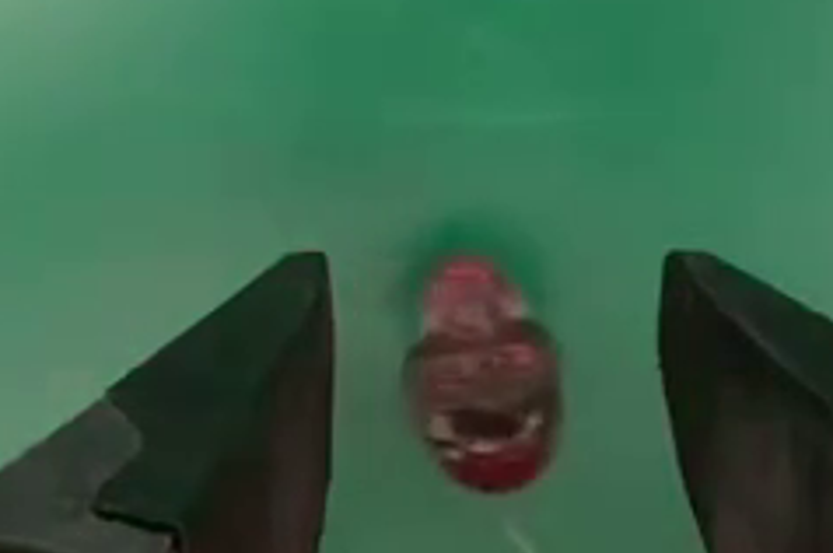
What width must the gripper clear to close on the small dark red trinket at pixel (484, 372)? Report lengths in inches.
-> 0.6in
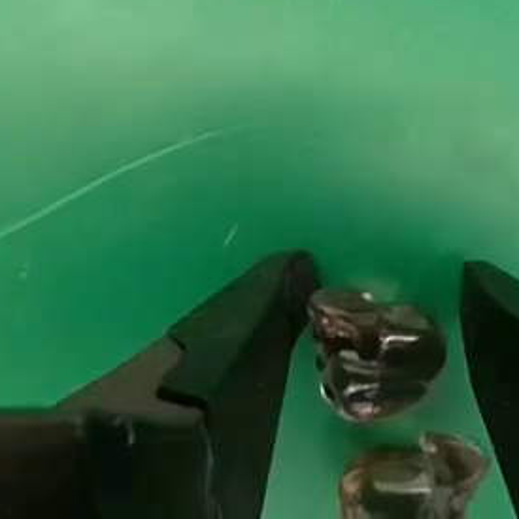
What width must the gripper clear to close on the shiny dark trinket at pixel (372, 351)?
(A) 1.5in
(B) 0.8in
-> B
